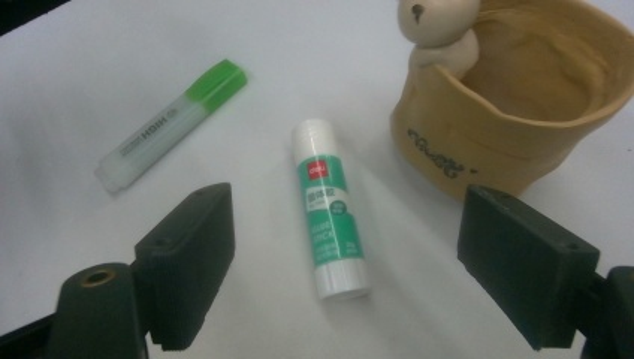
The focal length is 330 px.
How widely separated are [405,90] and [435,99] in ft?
0.09

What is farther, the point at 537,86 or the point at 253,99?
the point at 253,99

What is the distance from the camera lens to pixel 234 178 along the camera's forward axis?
0.680ft

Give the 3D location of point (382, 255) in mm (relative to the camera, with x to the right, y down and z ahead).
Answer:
(35, 40, 171)

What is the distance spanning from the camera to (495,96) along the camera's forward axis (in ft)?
0.58

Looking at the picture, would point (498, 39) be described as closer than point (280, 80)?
Yes

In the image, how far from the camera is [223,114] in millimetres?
233

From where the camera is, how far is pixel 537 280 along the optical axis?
0.228ft

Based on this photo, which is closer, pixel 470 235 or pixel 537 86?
pixel 470 235

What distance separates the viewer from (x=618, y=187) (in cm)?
16.8

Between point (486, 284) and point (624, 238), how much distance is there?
4.94 inches

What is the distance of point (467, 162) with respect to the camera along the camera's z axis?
0.14 m

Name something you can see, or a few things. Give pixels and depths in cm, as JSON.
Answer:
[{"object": "green label", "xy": [329, 210], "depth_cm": 16.0}]

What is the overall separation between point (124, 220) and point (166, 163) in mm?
45

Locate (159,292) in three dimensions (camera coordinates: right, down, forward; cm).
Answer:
(-3.2, 2.3, 6.5)

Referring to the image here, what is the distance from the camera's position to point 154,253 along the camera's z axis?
6.3 cm

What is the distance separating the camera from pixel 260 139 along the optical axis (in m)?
0.22

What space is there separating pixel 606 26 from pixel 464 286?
0.399 ft
